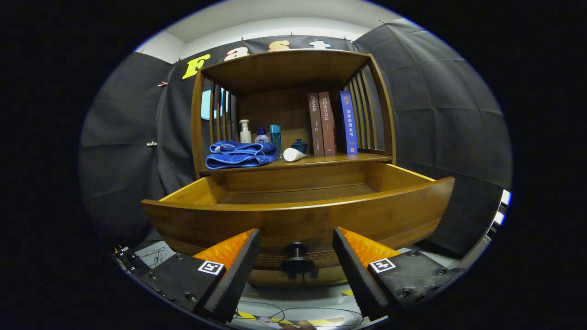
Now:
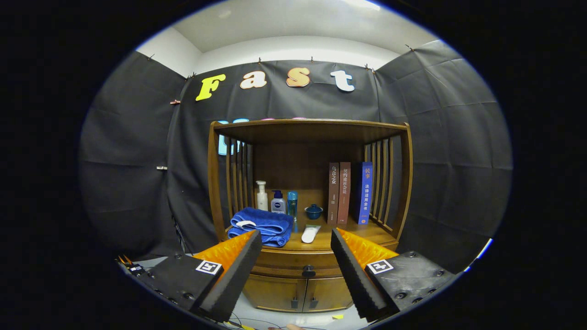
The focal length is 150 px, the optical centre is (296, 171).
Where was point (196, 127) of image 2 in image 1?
[183, 100]
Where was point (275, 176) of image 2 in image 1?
[259, 120]
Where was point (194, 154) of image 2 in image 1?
[182, 125]
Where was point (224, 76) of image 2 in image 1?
[208, 55]
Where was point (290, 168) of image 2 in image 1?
[273, 112]
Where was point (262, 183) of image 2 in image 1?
[245, 121]
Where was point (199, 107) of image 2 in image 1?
[186, 84]
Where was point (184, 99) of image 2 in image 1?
[170, 80]
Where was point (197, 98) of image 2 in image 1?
[183, 76]
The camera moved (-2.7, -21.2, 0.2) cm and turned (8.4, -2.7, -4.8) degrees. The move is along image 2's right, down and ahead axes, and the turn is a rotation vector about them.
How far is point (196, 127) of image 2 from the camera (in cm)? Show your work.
Match in image 1: (183, 100)
Lens distortion: too large to triangulate
Depth by eye ≈ 102.6 cm
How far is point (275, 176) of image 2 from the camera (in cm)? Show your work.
Match in image 1: (259, 120)
Lens distortion: too large to triangulate
Depth by eye ≈ 70.4 cm
